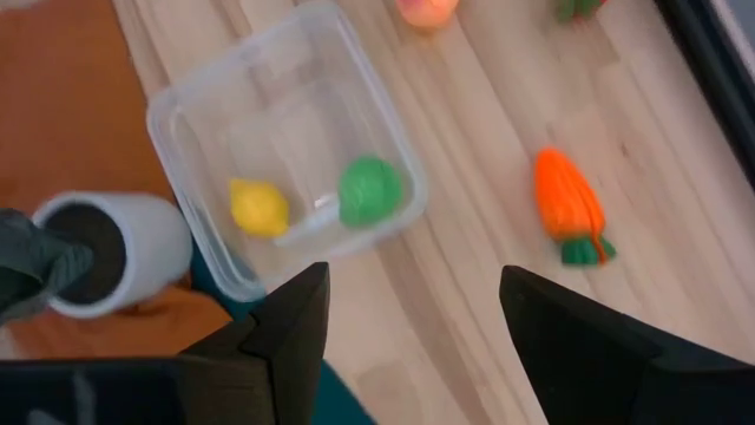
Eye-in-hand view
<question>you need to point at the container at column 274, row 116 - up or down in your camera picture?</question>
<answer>up</answer>
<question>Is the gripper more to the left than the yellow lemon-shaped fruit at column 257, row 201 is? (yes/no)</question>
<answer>no</answer>
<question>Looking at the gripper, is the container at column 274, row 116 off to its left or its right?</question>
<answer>left</answer>
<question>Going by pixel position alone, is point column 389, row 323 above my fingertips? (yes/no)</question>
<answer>no</answer>
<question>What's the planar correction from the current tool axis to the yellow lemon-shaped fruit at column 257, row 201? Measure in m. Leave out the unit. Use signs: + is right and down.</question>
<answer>-0.101, 0.038</answer>
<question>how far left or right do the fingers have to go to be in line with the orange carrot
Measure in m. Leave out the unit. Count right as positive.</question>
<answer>0.129</answer>
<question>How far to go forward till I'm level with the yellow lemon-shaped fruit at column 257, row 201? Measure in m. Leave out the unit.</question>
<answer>0.187</answer>
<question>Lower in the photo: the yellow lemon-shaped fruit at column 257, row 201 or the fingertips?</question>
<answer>the fingertips</answer>
